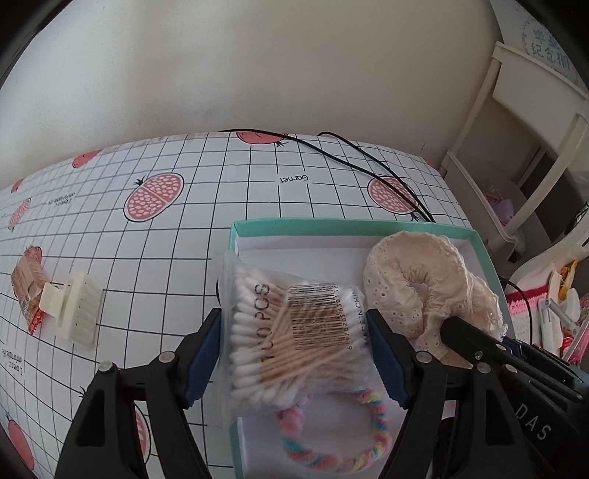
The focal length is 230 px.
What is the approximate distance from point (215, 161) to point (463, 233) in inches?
10.75

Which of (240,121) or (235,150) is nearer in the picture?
(235,150)

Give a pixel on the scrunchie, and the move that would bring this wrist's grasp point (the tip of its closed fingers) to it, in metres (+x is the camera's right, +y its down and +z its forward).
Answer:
(416, 272), offset (0.087, -0.021, 0.012)

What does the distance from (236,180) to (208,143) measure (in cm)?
8.8

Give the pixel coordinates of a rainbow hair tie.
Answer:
[331, 453]

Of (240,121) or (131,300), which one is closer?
(131,300)

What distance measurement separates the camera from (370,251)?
0.17 meters

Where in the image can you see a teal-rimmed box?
(331, 223)

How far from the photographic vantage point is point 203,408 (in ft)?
0.35

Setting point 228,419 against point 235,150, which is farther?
point 235,150

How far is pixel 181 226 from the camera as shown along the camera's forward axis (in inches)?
6.84

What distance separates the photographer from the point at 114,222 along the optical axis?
166 millimetres

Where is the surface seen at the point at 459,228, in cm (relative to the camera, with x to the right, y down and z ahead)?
(16.1, -2.4, 17.5)

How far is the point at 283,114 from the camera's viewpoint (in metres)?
0.31

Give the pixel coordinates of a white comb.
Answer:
(77, 313)

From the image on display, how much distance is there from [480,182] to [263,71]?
503mm

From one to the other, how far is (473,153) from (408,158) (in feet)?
0.70

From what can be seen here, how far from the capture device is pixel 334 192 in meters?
0.22

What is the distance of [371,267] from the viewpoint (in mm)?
149

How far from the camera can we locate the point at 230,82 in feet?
0.83

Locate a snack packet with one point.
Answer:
(24, 287)

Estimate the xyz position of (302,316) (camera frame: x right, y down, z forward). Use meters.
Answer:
(0.004, 0.027, 0.095)
